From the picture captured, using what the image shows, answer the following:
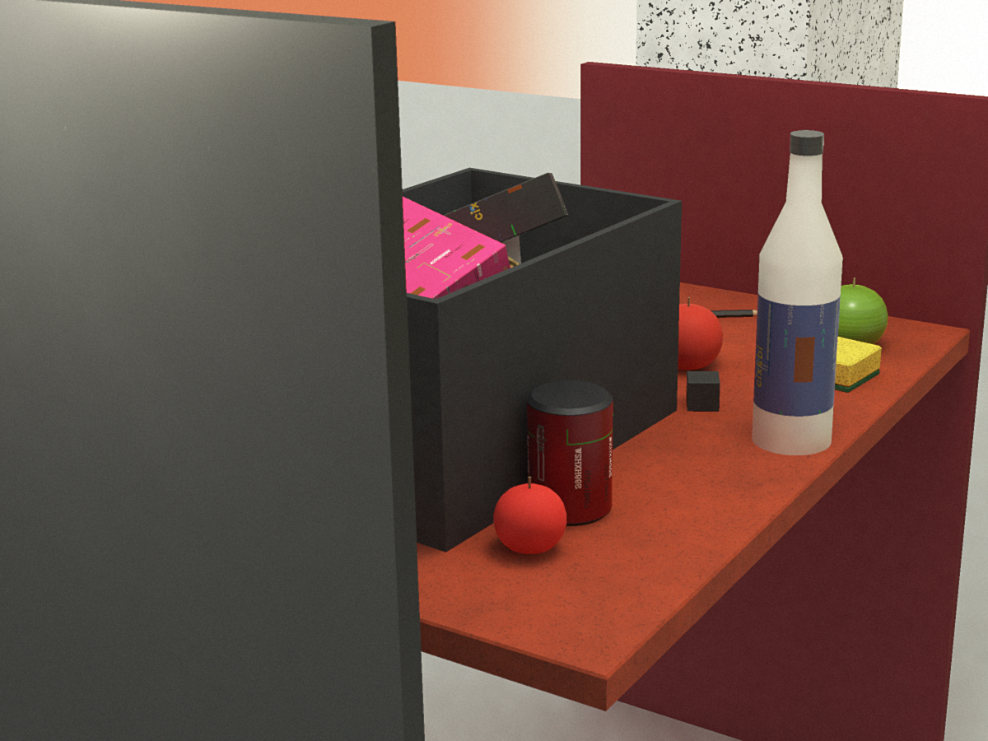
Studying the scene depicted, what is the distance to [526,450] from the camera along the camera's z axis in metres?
1.393

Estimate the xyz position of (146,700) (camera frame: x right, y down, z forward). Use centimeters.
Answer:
(-22.3, 21.2, 101.1)

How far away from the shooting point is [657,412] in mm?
1574

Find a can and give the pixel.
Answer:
(572, 446)

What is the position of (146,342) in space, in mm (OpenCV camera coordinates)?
(-200, -16, 906)

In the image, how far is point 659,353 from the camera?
1554 mm

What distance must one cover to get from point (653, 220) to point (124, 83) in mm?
731

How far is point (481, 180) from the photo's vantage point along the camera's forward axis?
1660 mm

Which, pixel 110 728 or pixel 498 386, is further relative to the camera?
pixel 498 386

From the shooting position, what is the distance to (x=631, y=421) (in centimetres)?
153.6

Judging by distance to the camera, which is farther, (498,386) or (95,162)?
(498,386)

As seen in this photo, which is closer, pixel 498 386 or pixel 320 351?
pixel 320 351

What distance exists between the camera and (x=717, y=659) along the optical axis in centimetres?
216.2

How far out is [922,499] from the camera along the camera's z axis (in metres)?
1.920

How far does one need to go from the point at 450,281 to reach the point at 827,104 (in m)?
0.698

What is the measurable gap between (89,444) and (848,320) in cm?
99.4

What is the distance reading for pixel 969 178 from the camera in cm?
176.6

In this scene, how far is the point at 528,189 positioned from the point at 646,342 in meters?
0.192
